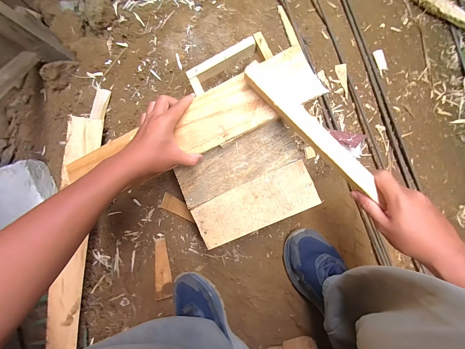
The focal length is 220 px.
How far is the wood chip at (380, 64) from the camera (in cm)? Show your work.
Edge pixels: (373, 51), (382, 75)
Real size ≈ 6.7 cm
Size in pixels = √((382 − 373)² + (75 − 51)²) = 26 px
Distance = focal length × real size / size in pixels = 220 × 6.7 / 26 = 56.7 cm
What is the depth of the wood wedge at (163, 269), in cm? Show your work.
Edge pixels: (161, 237), (164, 299)
Real size ≈ 15.9 cm
Size in pixels = √((164 − 161)² + (299 − 237)²) = 62 px
Distance = focal length × real size / size in pixels = 220 × 15.9 / 62 = 56.4 cm
